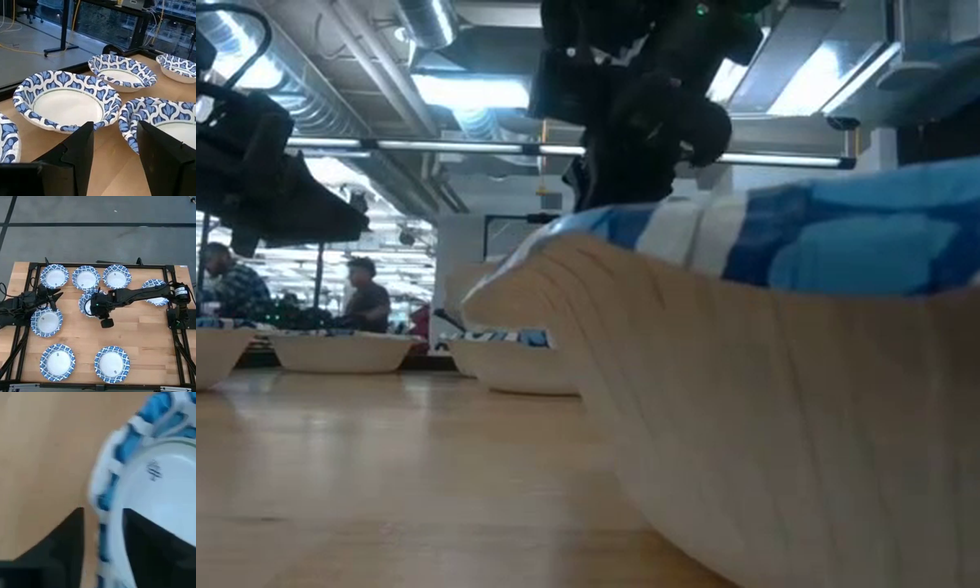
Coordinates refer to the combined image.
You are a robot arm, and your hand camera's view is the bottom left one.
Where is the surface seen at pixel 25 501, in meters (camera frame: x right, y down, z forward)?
(-0.067, 0.011, 0.187)

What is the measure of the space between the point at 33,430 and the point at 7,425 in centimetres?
2.5

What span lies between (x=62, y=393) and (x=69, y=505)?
4.31 inches

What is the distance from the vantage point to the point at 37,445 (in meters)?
0.192

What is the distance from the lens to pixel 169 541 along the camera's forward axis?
74 millimetres

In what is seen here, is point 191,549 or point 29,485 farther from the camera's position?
point 29,485

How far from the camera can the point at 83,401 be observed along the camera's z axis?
0.664 feet

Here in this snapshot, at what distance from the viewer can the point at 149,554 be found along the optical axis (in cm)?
7.8

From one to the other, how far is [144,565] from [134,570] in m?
0.012

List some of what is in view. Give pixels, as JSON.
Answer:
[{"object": "bowl", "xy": [177, 492]}]

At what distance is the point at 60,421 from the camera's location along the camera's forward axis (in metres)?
0.198

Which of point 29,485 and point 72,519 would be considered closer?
point 72,519

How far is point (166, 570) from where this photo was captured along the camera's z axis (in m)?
0.067

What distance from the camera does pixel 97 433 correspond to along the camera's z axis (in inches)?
7.93

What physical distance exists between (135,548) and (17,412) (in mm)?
170

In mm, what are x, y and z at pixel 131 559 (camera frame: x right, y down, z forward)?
(15, 31, 94)

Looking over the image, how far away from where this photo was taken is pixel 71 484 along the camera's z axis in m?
0.194
